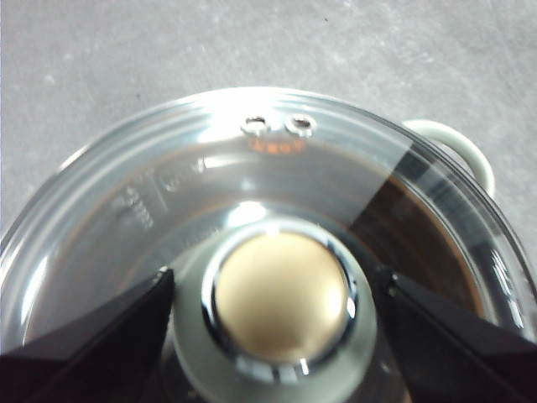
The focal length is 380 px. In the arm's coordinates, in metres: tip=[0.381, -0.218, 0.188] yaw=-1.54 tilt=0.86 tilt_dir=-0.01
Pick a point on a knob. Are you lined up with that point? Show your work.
Knob: at (279, 294)
Spot straight below the gripper: (274, 279)
Error right in the image ~ 0.001 m
Error up in the image ~ -0.011 m
Image right, in the arm's axes = (cos(yaw), sin(yaw)) = (cos(-1.54), sin(-1.54)) = (0.031, -1.000)
Image up, in the arm's axes = (-sin(yaw), cos(yaw)) = (1.000, 0.031)
Move = error right * image right + error up * image up = 0.001 * (0.031, -1.000) + (-0.011) * (1.000, 0.031) = (-0.011, -0.001) m
New position = tip + move = (0.381, -0.218) + (-0.011, -0.001) = (0.370, -0.219) m
Length of the move = sqrt((-0.011)**2 + (-0.001)**2) = 0.011 m
Lined up (within 0.02 m)? 0.011 < 0.02, so yes
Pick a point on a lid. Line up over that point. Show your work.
Lid: at (210, 167)
Spot straight below the gripper: (274, 279)
Error right in the image ~ -0.033 m
Error up in the image ~ 0.074 m
Image right, in the arm's axes = (cos(yaw), sin(yaw)) = (cos(-1.54), sin(-1.54)) = (0.031, -1.000)
Image up, in the arm's axes = (-sin(yaw), cos(yaw)) = (1.000, 0.031)
Move = error right * image right + error up * image up = -0.033 * (0.031, -1.000) + 0.074 * (1.000, 0.031) = (0.073, 0.035) m
New position = tip + move = (0.381, -0.218) + (0.073, 0.035) = (0.454, -0.183) m
Length of the move = sqrt(0.073**2 + 0.035**2) = 0.081 m
Lined up already (within 0.02 m)? 0.081 >= 0.02, so no
